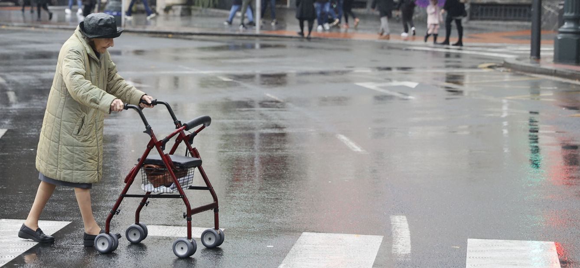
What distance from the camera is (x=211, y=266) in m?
6.00

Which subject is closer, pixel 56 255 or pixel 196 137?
pixel 56 255

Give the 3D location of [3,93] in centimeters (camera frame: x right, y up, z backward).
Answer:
(-481, 69, -1541)

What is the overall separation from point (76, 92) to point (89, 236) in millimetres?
1050

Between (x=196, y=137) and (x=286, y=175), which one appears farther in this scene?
(x=196, y=137)

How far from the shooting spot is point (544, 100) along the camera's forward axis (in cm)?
1487

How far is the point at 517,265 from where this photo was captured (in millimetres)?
5941

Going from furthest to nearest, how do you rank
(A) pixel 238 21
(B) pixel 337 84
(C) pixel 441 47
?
(A) pixel 238 21 > (C) pixel 441 47 > (B) pixel 337 84

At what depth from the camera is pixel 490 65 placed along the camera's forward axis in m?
21.4

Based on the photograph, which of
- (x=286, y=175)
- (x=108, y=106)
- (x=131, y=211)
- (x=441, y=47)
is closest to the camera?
(x=108, y=106)

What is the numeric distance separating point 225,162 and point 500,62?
1390 centimetres

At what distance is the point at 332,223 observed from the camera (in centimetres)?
708

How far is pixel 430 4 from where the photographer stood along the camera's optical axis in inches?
1087

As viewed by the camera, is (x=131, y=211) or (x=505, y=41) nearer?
(x=131, y=211)

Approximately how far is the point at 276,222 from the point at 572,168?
373 cm

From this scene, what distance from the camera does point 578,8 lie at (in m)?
20.6

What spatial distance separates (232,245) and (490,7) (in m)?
30.3

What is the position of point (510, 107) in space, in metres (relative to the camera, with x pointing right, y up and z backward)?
(3.36, 0.40, -13.94)

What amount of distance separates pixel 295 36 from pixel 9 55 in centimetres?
1044

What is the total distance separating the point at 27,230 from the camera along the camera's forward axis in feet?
21.4

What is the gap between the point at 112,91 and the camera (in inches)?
265

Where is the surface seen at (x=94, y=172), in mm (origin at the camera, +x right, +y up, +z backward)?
(-1361, -267, -6387)

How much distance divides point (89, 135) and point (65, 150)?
19cm
